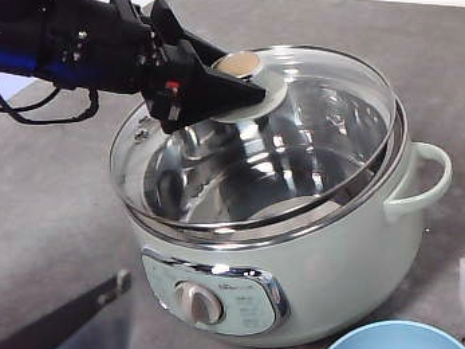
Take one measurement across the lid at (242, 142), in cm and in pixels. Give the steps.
True size ≈ 22.9 cm
Endpoints: (113, 178), (394, 101)
Size in the image = √((394 − 113)² + (178 − 101)²) = 291 px
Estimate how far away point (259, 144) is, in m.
0.556
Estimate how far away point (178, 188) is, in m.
0.520
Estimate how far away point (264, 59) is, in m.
0.536
